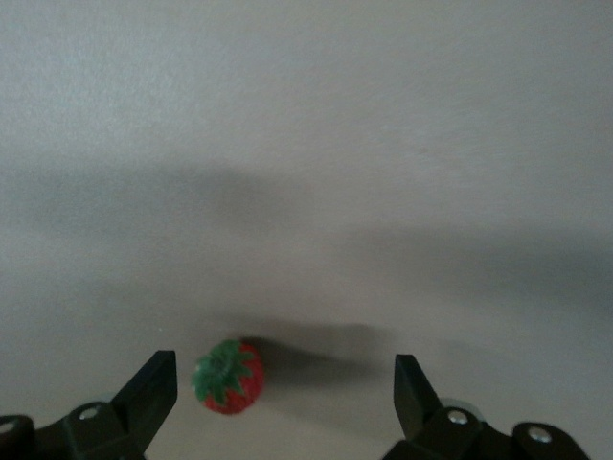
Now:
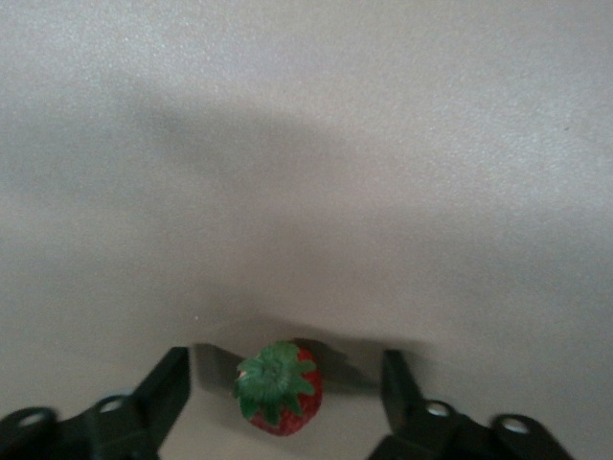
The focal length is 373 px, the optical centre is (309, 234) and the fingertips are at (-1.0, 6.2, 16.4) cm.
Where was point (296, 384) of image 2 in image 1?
[237, 370]
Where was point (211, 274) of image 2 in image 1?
[172, 291]
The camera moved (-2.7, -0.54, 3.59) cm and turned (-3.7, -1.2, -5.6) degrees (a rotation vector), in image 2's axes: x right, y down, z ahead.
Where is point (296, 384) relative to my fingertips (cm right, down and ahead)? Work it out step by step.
Match in image 1: (237, 370)
Lens distortion: small
Without the rotation = (237, 370) rotated by (3.7, 1.2, 5.6) degrees = (235, 336)
Disparity in x = 235 - 296 = -61 px
Pixels from centre = 235 - 309 = -74 px
Depth = (focal length * move right - pixels from centre * move ahead) / disparity = (373 * (-2.7) - (-74) * 3.59) / (-61) = (-1007.1 - (-265.66)) / (-61) = -741.44 / (-61) = 12.2 cm
Right of the camera = (x - centre x) * depth / focal length = (296 - 309) * 12.2 / 373 = -0.4 cm
Down from the camera = (y - centre y) * depth / focal length = (384 - 234) * 12.2 / 373 = 4.9 cm
From the fingertips = (right, down, depth) - fingertips = (-0.4, 4.9, 12.2) - (-1.0, 6.2, 16.4) = (0.6, -1.3, -4.2) cm
Between the fingers? maybe
